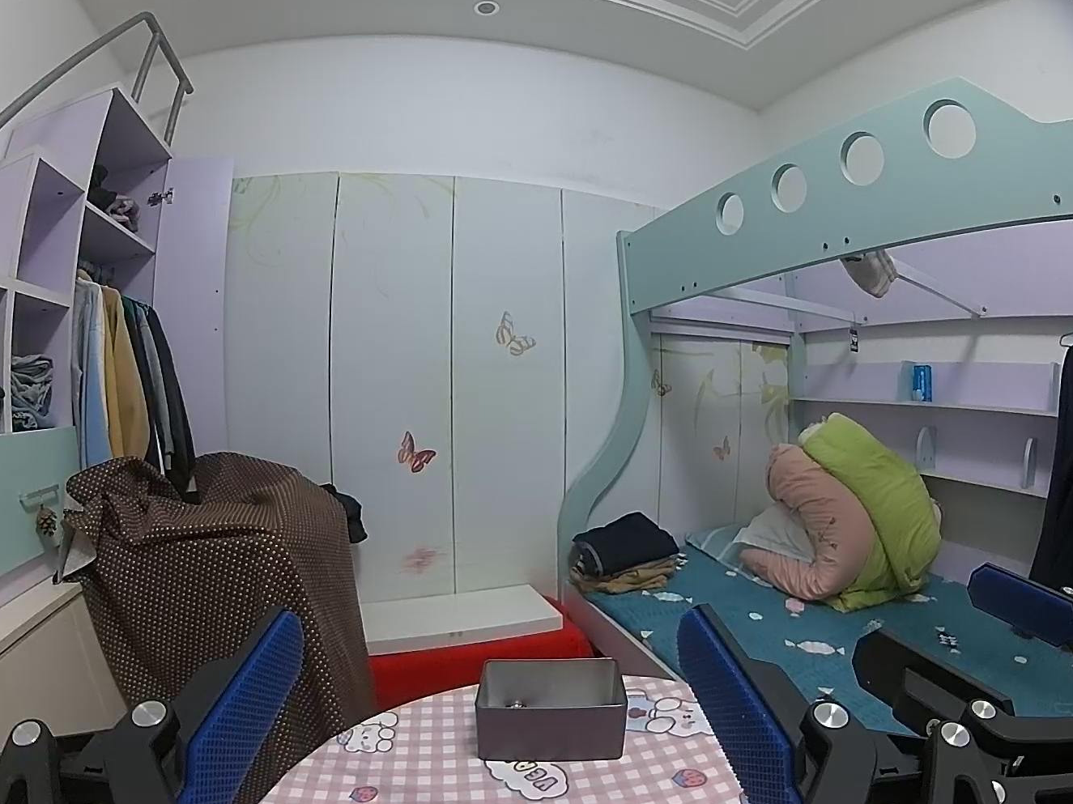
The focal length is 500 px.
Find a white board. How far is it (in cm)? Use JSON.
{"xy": [507, 258], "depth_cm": 164.2}
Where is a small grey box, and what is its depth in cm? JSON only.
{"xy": [556, 712], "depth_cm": 42.7}
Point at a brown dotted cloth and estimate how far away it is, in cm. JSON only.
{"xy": [178, 580], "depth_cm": 78.6}
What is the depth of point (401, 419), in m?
1.627
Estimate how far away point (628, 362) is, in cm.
177.5
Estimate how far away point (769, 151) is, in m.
1.877
